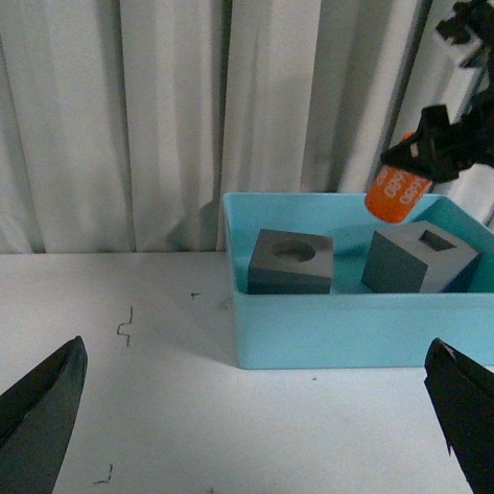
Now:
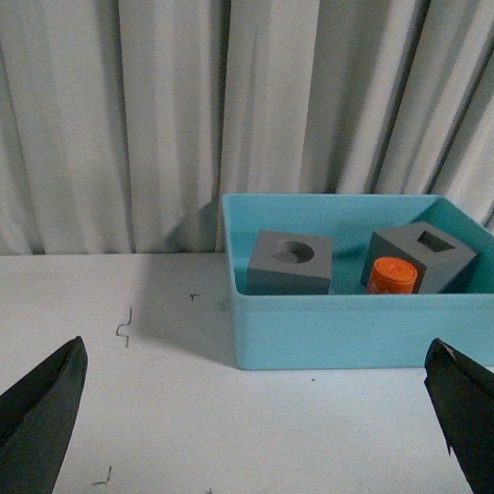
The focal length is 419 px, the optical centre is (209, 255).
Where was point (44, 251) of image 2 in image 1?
[45, 250]
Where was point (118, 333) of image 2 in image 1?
[119, 332]
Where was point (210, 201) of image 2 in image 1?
[211, 199]
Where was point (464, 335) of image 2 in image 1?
[465, 335]
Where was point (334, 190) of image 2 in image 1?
[336, 189]
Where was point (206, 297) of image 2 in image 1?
[207, 296]
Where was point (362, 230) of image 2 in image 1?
[364, 229]
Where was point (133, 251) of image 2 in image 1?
[133, 250]
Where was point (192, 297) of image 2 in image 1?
[193, 296]
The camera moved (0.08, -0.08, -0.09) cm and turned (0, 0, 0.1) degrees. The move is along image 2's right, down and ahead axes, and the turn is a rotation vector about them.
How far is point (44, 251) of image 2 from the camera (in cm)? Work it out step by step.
Same point in image 1: (45, 250)
Lens distortion: small
With the camera's turn undone = (45, 250) rotated by (0, 0, -0.1) degrees = (45, 250)
Parallax in x = 45 - 44 = 1 px, too small to triangulate
Depth ≈ 63.2 cm
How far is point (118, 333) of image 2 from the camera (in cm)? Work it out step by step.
Same point in image 1: (119, 332)
Lens distortion: small
With the camera's turn undone = (119, 332) rotated by (0, 0, -0.1) degrees = (119, 332)
Parallax in x = 119 - 118 = 1 px, too small to triangulate
Depth ≈ 48.5 cm
